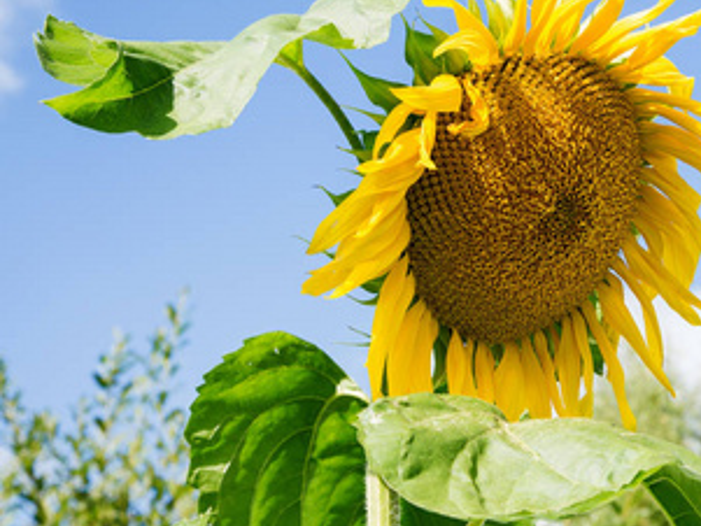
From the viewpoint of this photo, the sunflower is 0.82 m away.
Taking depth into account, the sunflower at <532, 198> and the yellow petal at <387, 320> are 0.10 m apart.
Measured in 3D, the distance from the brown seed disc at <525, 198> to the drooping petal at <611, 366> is 0.11 m.
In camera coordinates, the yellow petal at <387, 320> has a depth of 0.79 m.
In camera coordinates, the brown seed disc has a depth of 0.82 m.
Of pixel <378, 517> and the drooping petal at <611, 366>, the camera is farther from the drooping petal at <611, 366>.
